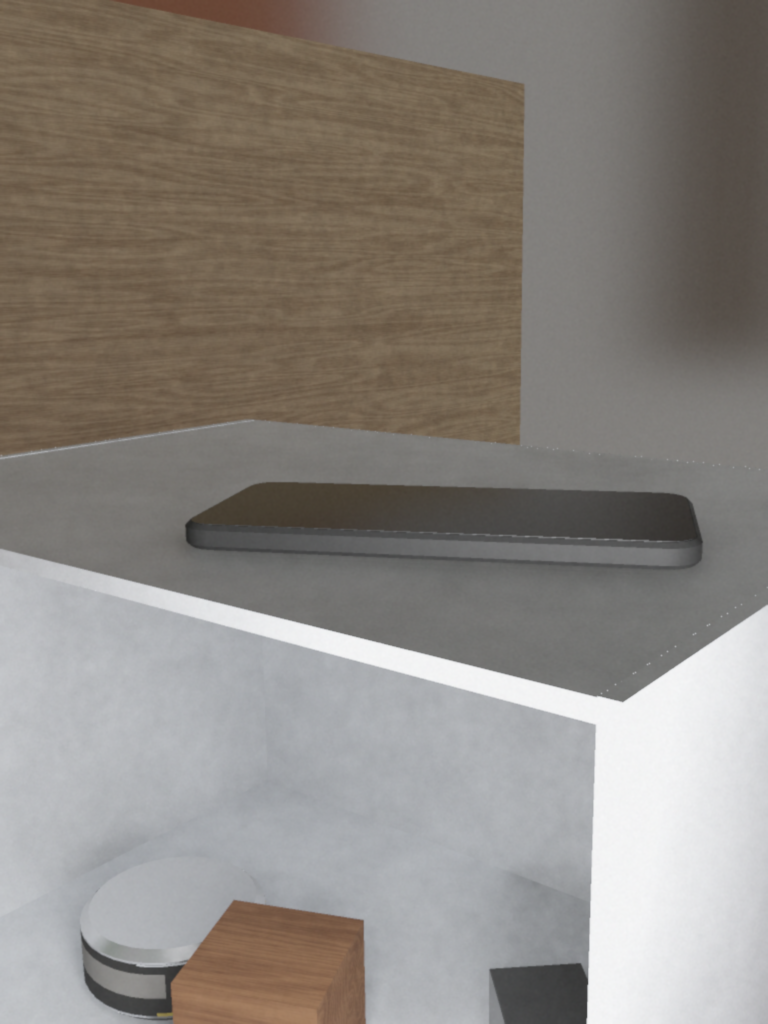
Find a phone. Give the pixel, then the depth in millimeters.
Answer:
(456, 524), 332 millimeters

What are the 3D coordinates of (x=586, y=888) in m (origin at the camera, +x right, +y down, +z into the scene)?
(0.105, 0.195, 0.559)

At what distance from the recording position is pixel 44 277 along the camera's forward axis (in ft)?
12.101

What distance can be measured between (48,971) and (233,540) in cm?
29.4

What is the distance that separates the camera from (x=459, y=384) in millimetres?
5378

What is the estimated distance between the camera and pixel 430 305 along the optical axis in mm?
5142

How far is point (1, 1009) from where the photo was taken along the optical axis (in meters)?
0.483

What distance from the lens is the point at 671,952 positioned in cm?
24.8

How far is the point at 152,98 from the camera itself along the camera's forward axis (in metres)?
3.900

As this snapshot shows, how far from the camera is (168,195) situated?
400.3 centimetres

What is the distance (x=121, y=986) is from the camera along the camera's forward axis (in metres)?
0.469

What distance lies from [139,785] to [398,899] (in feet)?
0.534

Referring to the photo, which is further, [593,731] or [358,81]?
[358,81]

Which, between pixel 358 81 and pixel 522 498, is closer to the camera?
pixel 522 498

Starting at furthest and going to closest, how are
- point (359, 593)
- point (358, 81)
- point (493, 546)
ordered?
point (358, 81) → point (493, 546) → point (359, 593)

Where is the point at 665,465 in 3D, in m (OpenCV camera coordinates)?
(0.125, -0.021, 0.478)

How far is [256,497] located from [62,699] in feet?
0.818

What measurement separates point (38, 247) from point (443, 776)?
3442mm
